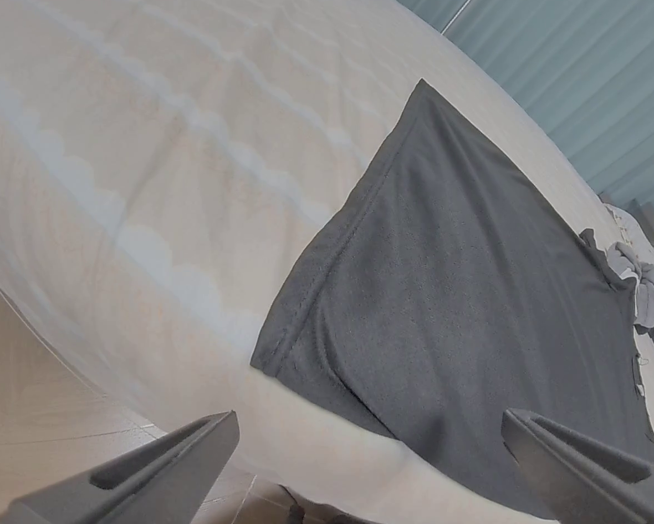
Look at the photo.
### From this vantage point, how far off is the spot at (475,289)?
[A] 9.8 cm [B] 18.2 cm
[B] 18.2 cm

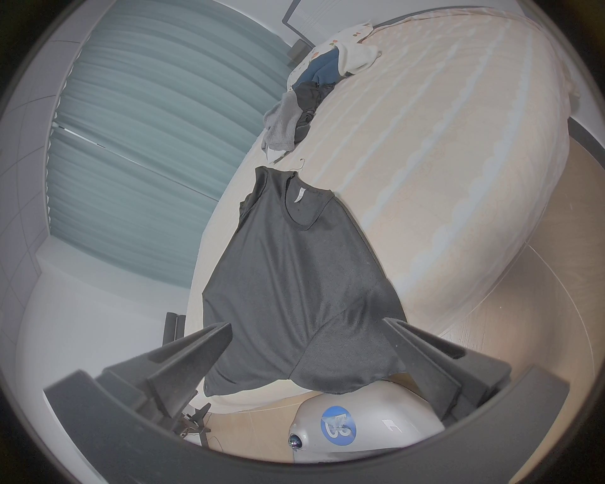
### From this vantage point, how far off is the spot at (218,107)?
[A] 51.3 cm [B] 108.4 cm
[B] 108.4 cm

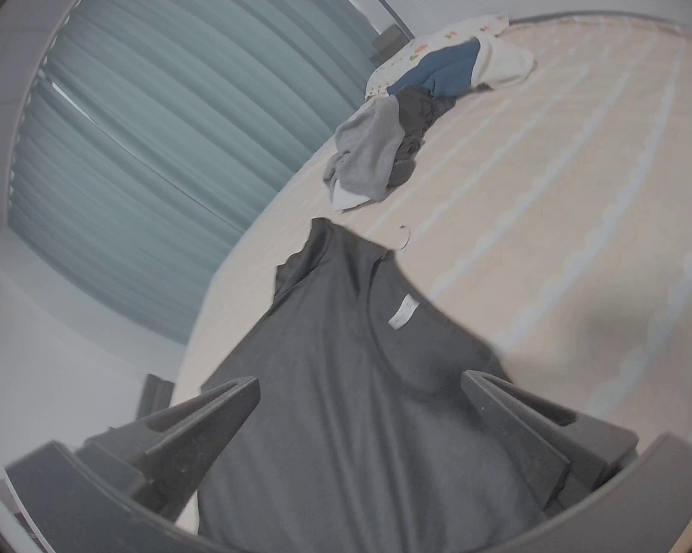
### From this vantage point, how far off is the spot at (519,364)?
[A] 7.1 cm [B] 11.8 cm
[B] 11.8 cm

